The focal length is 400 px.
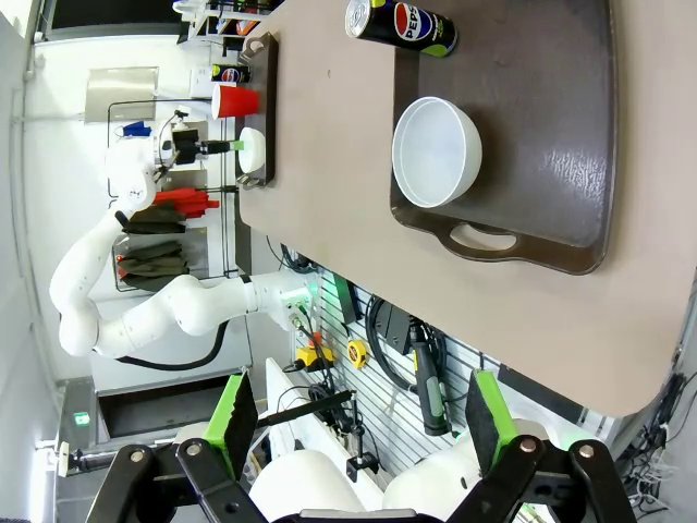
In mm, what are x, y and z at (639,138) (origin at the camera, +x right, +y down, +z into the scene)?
(226, -104, 243)

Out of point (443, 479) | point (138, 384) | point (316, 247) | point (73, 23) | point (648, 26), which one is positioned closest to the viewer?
point (648, 26)

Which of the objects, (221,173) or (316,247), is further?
(221,173)

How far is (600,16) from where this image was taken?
24.1cm

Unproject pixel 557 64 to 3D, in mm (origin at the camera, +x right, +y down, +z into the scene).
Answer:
(184, -186, 292)

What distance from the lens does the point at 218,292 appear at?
100.1 centimetres

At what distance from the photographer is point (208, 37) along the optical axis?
2735mm

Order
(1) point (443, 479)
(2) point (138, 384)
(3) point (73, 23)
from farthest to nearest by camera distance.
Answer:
1. (2) point (138, 384)
2. (3) point (73, 23)
3. (1) point (443, 479)

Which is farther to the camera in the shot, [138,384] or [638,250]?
[138,384]

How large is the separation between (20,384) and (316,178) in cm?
387.1

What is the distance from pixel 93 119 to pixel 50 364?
272.8cm

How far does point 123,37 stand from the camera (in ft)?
9.278

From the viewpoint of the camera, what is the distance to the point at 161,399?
174.27 inches

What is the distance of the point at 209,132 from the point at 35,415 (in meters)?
3.427

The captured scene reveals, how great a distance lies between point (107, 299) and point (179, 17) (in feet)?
9.457

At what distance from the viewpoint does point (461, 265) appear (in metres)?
0.443

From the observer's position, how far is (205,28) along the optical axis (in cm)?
252.7

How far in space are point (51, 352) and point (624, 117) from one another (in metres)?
4.955

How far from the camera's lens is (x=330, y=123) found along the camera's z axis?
0.658 meters

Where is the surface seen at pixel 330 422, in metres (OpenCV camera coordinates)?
(-0.069, 0.445, 1.101)

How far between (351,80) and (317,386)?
2.672 ft

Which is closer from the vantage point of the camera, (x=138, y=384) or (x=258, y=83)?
(x=258, y=83)

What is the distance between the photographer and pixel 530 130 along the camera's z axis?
0.332m
